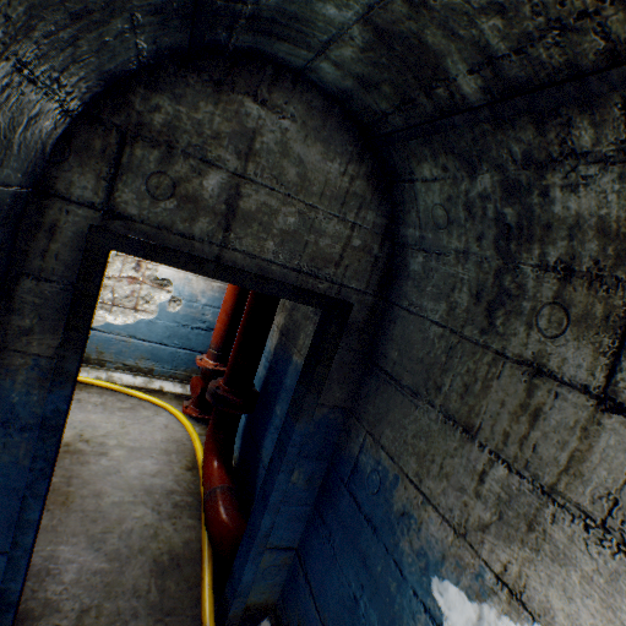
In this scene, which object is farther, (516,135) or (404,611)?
(404,611)

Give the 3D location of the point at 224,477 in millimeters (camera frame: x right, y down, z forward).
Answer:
(-729, 1365, 3249)

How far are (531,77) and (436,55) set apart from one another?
29 cm

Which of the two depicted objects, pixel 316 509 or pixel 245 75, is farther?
pixel 316 509

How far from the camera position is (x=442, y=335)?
1720 millimetres

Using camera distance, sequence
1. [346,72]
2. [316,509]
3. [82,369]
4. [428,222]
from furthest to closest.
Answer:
[82,369], [316,509], [428,222], [346,72]

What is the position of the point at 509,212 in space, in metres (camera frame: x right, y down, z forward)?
(0.67, -0.34, 1.34)

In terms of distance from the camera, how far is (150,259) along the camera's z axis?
1681mm

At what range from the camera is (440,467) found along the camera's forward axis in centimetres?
157

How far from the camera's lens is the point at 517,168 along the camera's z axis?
4.06ft

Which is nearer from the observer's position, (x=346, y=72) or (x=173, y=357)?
(x=346, y=72)

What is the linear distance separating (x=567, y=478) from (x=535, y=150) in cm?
96

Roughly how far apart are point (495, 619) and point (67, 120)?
7.35 feet

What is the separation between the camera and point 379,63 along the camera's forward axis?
1.34 meters

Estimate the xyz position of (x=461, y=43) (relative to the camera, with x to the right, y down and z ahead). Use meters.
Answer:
(0.40, -0.73, 1.07)

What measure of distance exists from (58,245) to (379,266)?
1.47 m

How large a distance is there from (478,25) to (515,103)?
0.73 ft

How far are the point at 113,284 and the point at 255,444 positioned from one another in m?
2.73

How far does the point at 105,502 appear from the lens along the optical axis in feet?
10.2

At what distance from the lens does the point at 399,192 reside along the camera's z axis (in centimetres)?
191

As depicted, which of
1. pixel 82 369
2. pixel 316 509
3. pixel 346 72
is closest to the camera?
pixel 346 72

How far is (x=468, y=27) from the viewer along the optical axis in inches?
39.8

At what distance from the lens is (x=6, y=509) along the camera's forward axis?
5.82 ft
